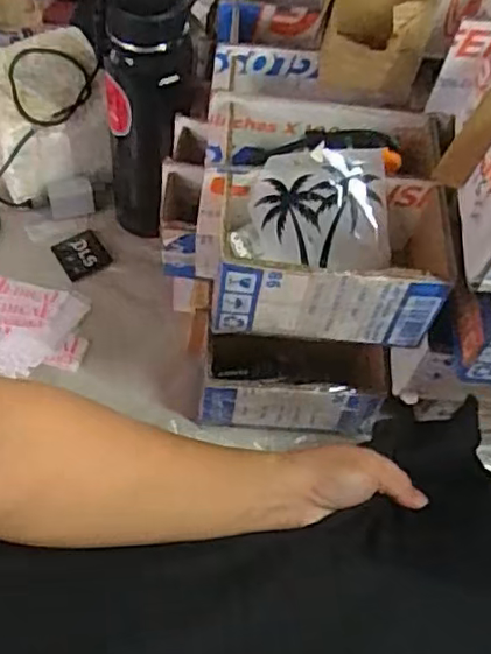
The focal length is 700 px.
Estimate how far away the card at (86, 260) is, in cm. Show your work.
Opposite edges: (61, 267), (104, 243)
Physical size: about 5.3 cm
Size in the image = sqrt((104 - 61)^2 + (267 - 243)^2) = 49 px
Depth = focal length * physical size / size in the image = 700 * 5.3 / 49 = 75.7 cm
